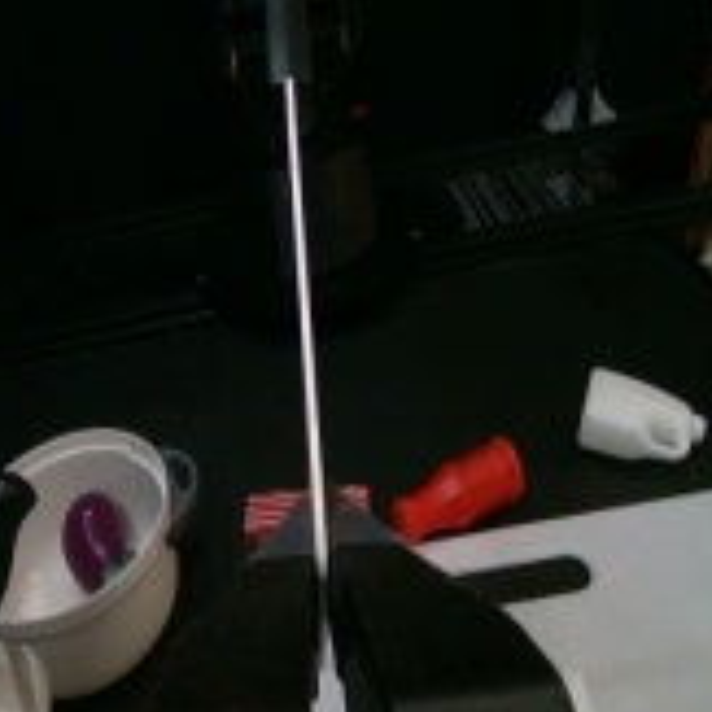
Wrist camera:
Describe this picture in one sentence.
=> A gripper reaches over a dark surface with a pale pot holding a purple item, a red bottle-shaped object, a small white jug, a striped red and white item and a white board.
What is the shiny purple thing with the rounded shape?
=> A toy eggplant
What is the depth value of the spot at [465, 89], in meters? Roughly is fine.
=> 0.78 meters
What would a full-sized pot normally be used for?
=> It is used for cooking food on a stove.
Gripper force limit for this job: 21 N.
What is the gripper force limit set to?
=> 21 N
